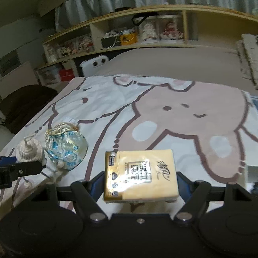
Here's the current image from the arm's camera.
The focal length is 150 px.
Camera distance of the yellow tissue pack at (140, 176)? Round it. Roughly 5 in from the viewpoint.
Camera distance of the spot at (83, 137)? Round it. Roughly 13 in from the viewpoint.
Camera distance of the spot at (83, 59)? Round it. Roughly 48 in from the viewpoint.
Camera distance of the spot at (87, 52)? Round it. Roughly 45 in from the viewpoint.
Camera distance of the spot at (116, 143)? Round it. Roughly 12 in from the viewpoint.
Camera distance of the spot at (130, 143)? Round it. Roughly 12 in from the viewpoint.
